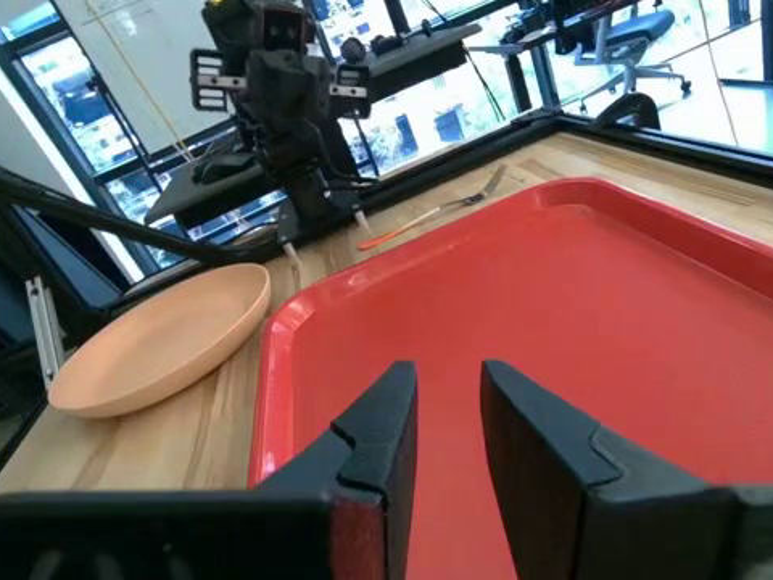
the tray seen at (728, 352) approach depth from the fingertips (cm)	17
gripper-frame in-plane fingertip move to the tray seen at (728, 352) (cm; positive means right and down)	17, 8
